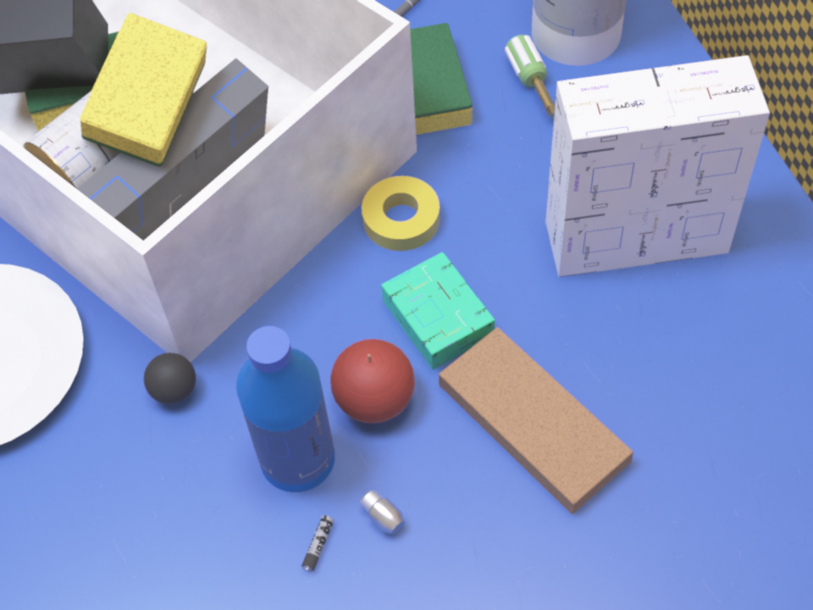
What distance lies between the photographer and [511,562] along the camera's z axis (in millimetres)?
1016

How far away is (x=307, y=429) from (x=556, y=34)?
49.5 centimetres

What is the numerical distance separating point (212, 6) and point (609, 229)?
0.471 meters

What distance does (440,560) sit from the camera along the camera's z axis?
3.346ft

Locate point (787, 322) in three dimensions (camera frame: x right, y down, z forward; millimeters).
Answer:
(322, 15, 1119)

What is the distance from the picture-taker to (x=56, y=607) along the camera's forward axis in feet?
3.322

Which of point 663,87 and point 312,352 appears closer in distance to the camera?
point 663,87

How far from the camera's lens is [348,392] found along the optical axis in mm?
1042

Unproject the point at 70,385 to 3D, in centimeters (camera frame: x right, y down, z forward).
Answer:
(-28.4, 6.8, 111.5)

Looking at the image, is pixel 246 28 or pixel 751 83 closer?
pixel 751 83

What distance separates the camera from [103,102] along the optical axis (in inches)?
42.61

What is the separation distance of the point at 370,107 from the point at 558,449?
328mm

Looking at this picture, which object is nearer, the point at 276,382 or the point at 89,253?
the point at 276,382

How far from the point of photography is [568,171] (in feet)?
3.373

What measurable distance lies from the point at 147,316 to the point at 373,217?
22.0 centimetres

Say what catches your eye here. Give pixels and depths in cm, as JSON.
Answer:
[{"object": "battery", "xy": [318, 543], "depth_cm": 102.0}]

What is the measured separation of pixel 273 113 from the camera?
1.260 m

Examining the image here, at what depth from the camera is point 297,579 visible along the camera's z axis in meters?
1.017
